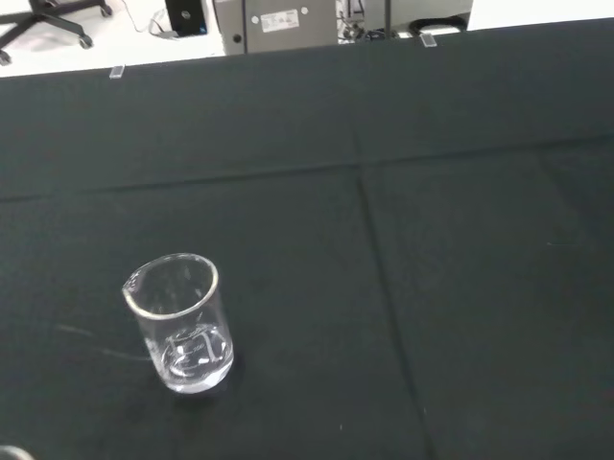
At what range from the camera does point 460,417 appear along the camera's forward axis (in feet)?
1.463

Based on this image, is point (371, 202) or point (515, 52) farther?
point (515, 52)

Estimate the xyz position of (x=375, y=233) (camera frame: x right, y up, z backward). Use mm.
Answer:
(69, -2, -608)

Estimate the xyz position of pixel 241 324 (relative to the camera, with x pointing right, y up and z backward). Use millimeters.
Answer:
(-62, -85, -528)

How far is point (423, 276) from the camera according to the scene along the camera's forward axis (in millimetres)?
558

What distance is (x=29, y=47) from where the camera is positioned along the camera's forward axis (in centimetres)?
268.0

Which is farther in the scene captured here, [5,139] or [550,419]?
[5,139]

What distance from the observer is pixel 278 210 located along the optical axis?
0.647 m

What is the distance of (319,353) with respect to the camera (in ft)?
1.635

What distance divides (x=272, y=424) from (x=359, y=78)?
566 millimetres

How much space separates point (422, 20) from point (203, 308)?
2011 millimetres

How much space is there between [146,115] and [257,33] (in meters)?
1.356

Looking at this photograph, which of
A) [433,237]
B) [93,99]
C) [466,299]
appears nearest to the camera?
[466,299]

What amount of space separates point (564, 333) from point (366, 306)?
0.168 m

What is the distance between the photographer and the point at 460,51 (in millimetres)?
906

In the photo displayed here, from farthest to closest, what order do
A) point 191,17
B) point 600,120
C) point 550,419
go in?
1. point 191,17
2. point 600,120
3. point 550,419

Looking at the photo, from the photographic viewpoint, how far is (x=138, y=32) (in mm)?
2730

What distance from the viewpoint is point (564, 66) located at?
0.847m

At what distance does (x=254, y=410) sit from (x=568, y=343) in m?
0.263

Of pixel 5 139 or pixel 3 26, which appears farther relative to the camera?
pixel 3 26

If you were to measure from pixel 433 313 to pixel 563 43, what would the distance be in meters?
0.592

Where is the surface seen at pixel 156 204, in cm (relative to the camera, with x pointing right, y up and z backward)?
(-17.4, 3.0, -67.1)

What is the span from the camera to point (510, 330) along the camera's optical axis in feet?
1.653
